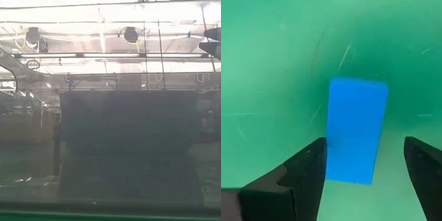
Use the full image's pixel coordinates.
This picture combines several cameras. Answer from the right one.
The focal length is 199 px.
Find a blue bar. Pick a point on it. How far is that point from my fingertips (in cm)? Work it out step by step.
Where the fingertips would meet: pixel (363, 147), depth ≈ 11.0 cm
Blue bar: pixel (356, 138), depth ≈ 10.3 cm
Ahead = object depth - fingertip depth = 10.3 - 11.0 = -0.7 cm
Right of the fingertips ≈ -0.4 cm
Down from the fingertips ≈ -0.6 cm
Total distance = √(ahead² + right² + down²) = √((-0.7)² + (-0.4)² + (-0.6)²) = 1.0 cm
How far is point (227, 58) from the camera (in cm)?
10.5
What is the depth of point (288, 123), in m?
0.12
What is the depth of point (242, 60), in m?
0.10
